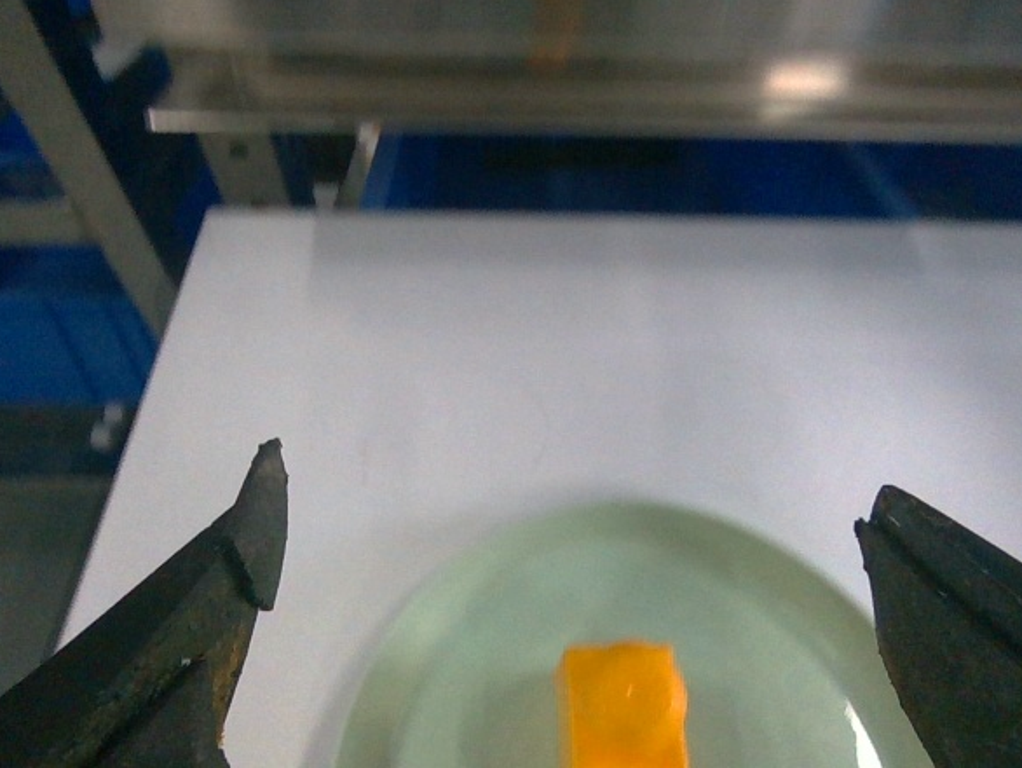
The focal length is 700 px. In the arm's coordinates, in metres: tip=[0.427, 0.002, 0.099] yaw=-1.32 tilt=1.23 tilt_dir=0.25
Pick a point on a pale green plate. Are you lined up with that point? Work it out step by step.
Pale green plate: at (475, 665)
Going straight down, the gripper lands at: (534, 746)
Error right in the image ~ -0.019 m
Error up in the image ~ 0.024 m
Image right, in the arm's axes = (cos(yaw), sin(yaw)) = (cos(-1.32), sin(-1.32)) = (0.248, -0.969)
Image up, in the arm's axes = (-sin(yaw), cos(yaw)) = (0.969, 0.248)
Move = error right * image right + error up * image up = -0.019 * (0.248, -0.969) + 0.024 * (0.969, 0.248) = (0.019, 0.024) m
New position = tip + move = (0.427, 0.002) + (0.019, 0.024) = (0.446, 0.026) m
Length of the move = sqrt(0.019**2 + 0.024**2) = 0.031 m
Lined up (within 0.02 m)? 0.031 >= 0.02, so no
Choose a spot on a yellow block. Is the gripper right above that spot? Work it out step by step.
Yellow block: at (625, 706)
Going straight down, the gripper lands at: (534, 746)
Error right in the image ~ 0.021 m
Error up in the image ~ -0.001 m
Image right, in the arm's axes = (cos(yaw), sin(yaw)) = (cos(-1.32), sin(-1.32)) = (0.248, -0.969)
Image up, in the arm's axes = (-sin(yaw), cos(yaw)) = (0.969, 0.248)
Move = error right * image right + error up * image up = 0.021 * (0.248, -0.969) + (-0.001) * (0.969, 0.248) = (0.004, -0.021) m
New position = tip + move = (0.427, 0.002) + (0.004, -0.021) = (0.431, -0.019) m
Length of the move = sqrt(0.004**2 + (-0.021)**2) = 0.021 m
Lined up (within 0.02 m)? 0.021 >= 0.02, so no
